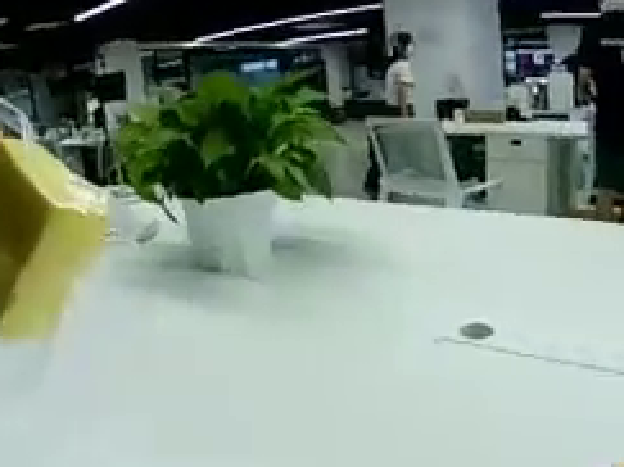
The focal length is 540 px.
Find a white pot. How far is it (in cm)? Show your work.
Position in the image: (232, 232)
Endpoints: (191, 234), (270, 234)
Size in the image = 270 - 191 = 79 px
Physical size ≈ 12.9 cm
Depth = focal length × physical size / size in the image = 540 × 12.9 / 79 = 88.2 cm
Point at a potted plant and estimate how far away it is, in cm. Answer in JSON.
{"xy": [227, 147], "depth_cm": 78.7}
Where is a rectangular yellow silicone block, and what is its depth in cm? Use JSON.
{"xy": [32, 224], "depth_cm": 22.1}
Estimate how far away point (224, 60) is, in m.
5.633
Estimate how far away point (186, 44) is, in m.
5.686
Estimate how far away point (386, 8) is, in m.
5.102
